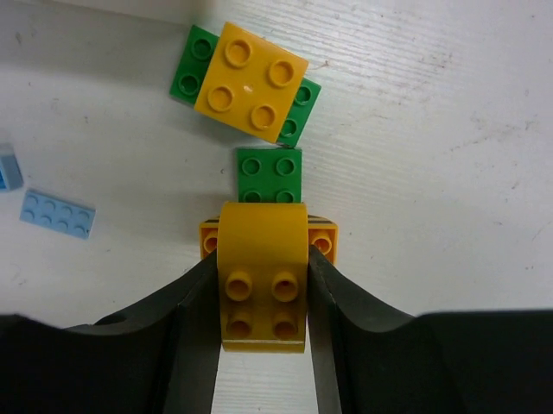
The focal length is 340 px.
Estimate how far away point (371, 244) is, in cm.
19.9
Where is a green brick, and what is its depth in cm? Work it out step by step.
Pixel: (270, 172)
Endpoints: (238, 175), (301, 175)
Span in the image = 301 − 238 = 63 px
Physical span ≈ 3.0 cm
Depth = focal length × physical span ÷ span in the image = 340 × 3.0 ÷ 63 = 16.2 cm
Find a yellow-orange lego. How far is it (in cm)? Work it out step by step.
Pixel: (252, 81)
Endpoints: (232, 126), (268, 41)
Span in the image = √((268 − 232)² + (126 − 41)²) = 92 px
Physical span ≈ 3.1 cm
Depth = focal length × physical span ÷ span in the image = 340 × 3.1 ÷ 92 = 11.5 cm
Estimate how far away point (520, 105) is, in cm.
18.6
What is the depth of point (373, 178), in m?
0.187
